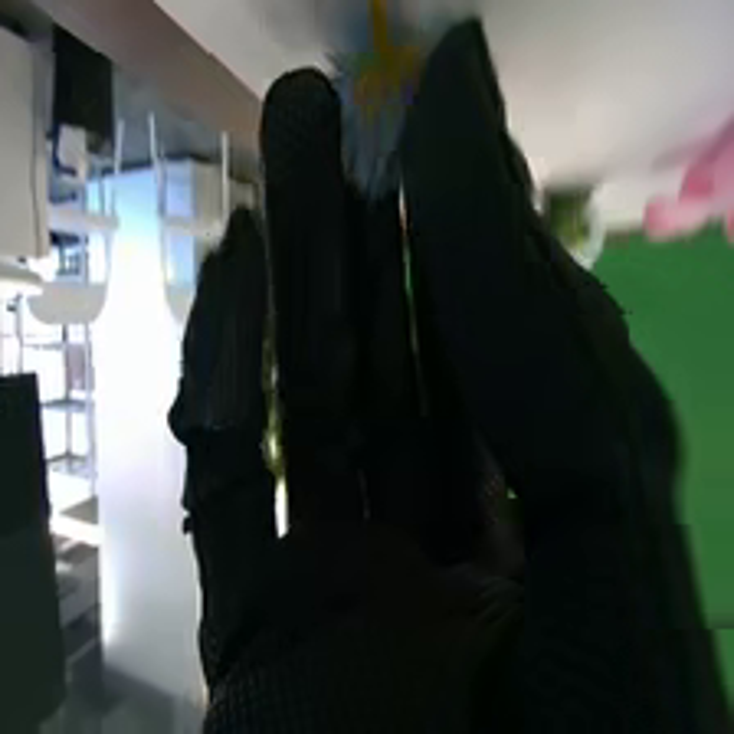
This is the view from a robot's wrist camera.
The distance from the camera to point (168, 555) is 272.0 cm.
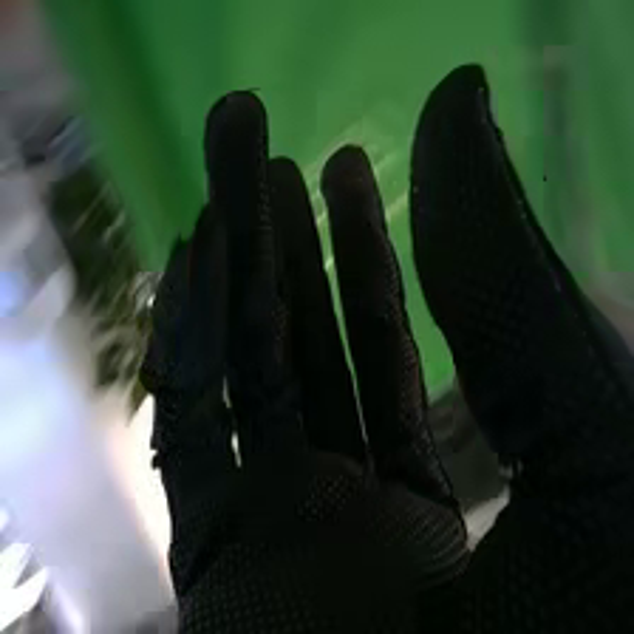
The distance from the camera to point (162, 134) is 119.2 cm.
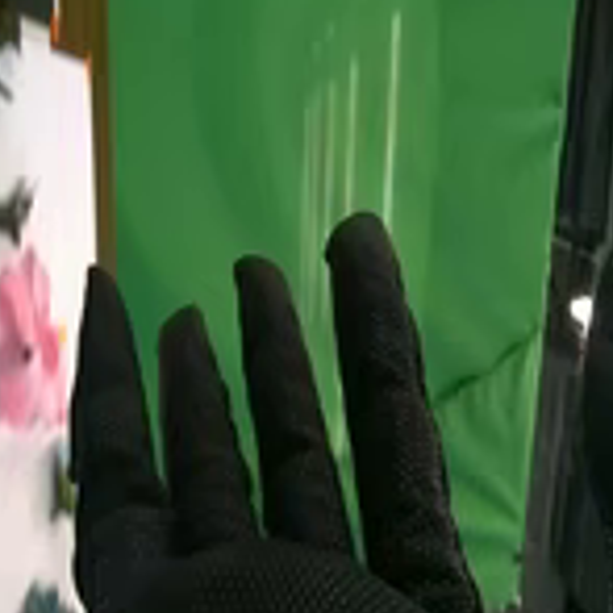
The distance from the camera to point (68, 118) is 38.4 cm.
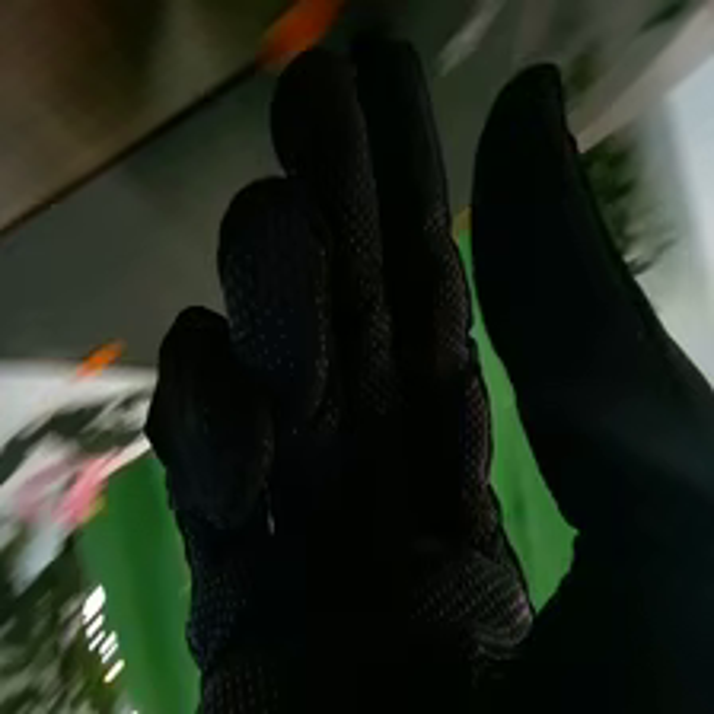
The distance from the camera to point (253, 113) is 10.1 cm.
